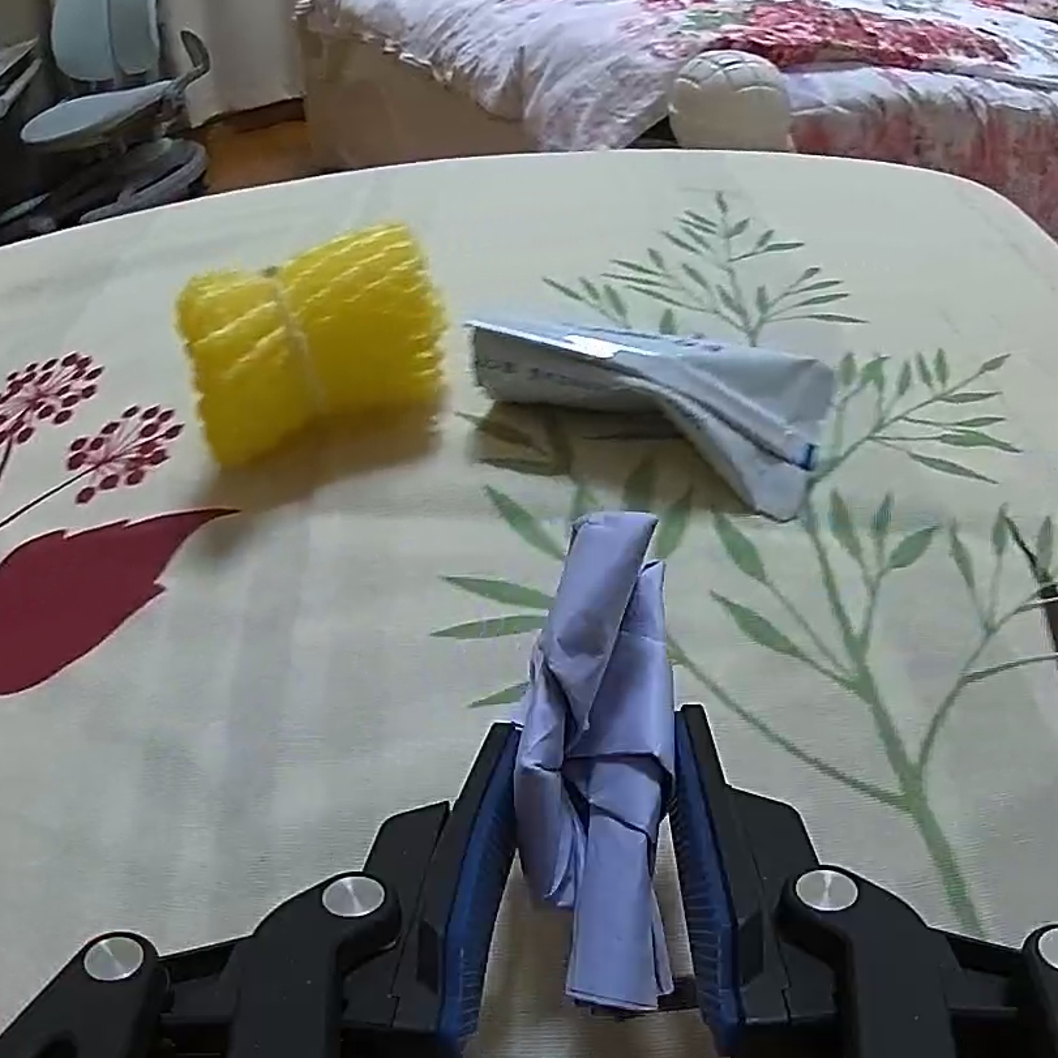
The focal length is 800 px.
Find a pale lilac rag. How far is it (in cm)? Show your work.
Location: (600, 714)
Endpoints: (517, 761), (673, 761)
Apparent span = 673 - 517 = 156 px
True span ≈ 2.1 cm
Depth = focal length * true span / apparent span = 800 * 2.1 / 156 = 10.8 cm
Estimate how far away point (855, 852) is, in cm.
13.2
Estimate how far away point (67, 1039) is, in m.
0.052
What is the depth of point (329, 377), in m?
0.186
